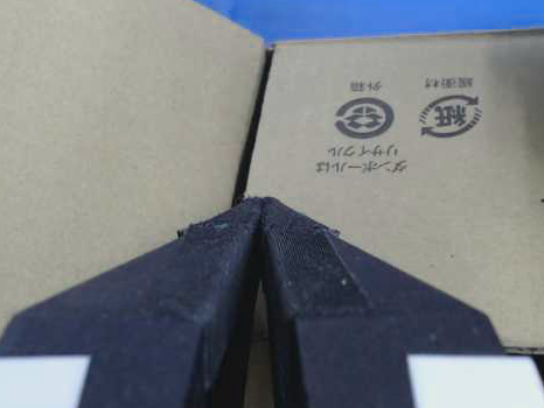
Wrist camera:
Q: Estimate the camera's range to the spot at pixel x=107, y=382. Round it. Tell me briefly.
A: Approximately 7 cm.
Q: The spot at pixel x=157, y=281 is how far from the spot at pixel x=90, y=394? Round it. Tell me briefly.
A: ~3 cm
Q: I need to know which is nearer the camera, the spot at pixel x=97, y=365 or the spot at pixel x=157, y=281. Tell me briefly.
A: The spot at pixel x=97, y=365, I think.
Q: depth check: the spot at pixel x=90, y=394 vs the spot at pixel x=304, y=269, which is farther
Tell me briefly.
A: The spot at pixel x=304, y=269 is the farther one.
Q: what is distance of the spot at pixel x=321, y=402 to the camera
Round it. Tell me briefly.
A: I'd estimate 7 cm.
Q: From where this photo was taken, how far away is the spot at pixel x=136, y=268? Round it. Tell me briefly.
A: About 10 cm.
